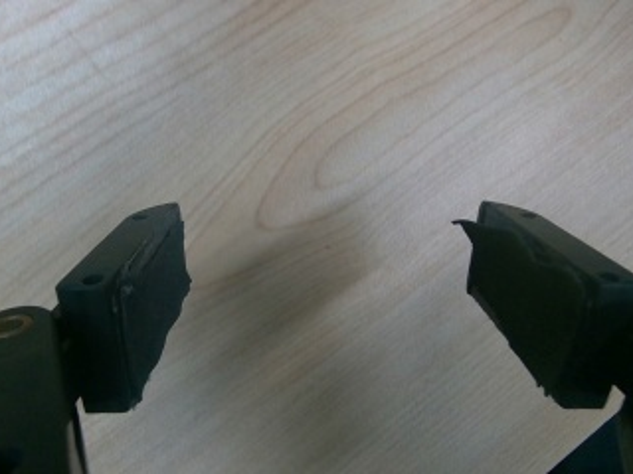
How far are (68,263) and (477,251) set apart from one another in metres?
0.11

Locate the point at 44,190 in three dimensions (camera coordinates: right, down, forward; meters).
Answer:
(-0.079, -0.013, 0.121)

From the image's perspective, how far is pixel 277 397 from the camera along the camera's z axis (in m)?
0.13

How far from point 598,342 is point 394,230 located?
0.07 metres

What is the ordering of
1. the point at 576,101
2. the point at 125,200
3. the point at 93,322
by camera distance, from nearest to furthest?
the point at 93,322 → the point at 125,200 → the point at 576,101

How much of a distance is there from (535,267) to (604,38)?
116mm

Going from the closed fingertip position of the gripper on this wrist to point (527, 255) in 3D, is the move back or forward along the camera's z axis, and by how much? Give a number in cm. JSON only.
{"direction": "back", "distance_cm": 2.7}

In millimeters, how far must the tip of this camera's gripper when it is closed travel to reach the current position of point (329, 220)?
25

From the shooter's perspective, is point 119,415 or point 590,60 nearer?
point 119,415

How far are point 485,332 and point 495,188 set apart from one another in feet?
0.16

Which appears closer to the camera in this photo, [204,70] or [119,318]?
[119,318]

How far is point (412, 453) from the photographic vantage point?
0.14 meters

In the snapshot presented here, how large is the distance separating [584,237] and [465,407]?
72mm

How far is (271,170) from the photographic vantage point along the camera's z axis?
132 millimetres

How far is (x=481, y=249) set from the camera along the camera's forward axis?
0.335 ft

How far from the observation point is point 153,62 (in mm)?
125

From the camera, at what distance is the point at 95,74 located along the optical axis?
0.12m

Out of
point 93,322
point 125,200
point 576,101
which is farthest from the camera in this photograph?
point 576,101

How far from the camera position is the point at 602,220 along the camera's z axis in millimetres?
153

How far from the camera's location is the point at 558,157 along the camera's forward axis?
14.9 cm

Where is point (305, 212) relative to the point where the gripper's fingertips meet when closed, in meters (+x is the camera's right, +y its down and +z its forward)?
(-0.009, -0.010, 0.023)

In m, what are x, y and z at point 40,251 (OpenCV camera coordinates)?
(-0.080, 0.004, 0.121)

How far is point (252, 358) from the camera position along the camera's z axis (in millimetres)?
133

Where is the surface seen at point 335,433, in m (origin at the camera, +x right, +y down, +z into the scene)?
(0.006, 0.063, 0.138)

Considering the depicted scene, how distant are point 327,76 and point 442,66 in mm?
38

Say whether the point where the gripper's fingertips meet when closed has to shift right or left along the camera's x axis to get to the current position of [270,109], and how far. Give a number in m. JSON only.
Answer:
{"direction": "left", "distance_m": 0.020}

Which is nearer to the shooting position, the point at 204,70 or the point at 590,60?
the point at 204,70
